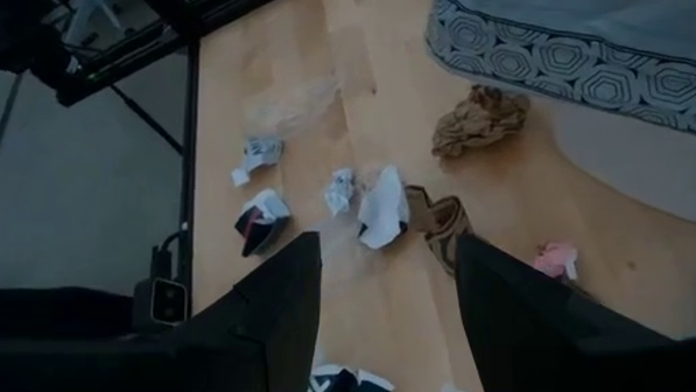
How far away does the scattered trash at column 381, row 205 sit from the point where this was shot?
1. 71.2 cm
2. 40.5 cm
2. 40.5 cm
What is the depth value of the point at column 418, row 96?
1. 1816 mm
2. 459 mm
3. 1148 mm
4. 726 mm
2. 459 mm
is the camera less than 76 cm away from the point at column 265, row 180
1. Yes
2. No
1. Yes
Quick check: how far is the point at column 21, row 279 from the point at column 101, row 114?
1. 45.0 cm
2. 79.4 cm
2. 79.4 cm
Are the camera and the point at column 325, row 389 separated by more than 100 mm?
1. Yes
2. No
1. Yes
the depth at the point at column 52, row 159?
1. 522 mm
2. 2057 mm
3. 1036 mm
2. 2057 mm
